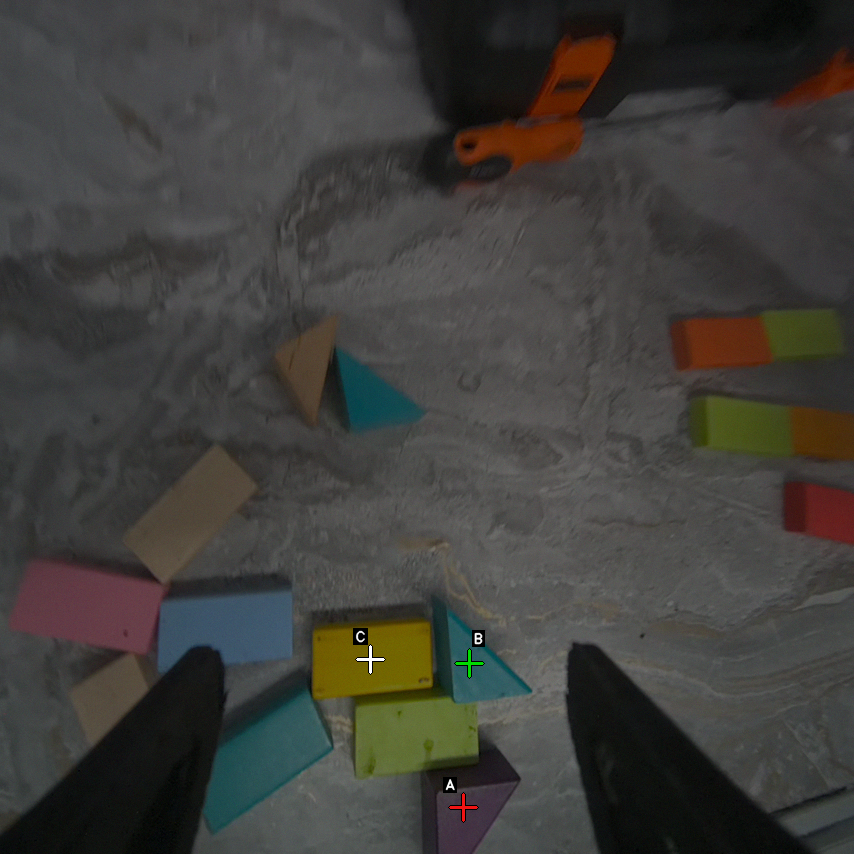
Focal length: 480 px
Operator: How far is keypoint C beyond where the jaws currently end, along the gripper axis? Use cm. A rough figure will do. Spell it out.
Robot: nine centimetres
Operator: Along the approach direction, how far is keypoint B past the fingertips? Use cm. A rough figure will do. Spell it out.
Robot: nine centimetres
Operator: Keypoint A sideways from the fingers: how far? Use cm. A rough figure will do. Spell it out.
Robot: right by three centimetres
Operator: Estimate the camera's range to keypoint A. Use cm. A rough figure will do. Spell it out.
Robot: twenty-two centimetres
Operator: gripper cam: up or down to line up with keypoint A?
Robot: down
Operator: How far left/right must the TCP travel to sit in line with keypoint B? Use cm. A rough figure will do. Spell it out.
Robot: right by three centimetres
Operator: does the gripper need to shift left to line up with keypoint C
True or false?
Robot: true
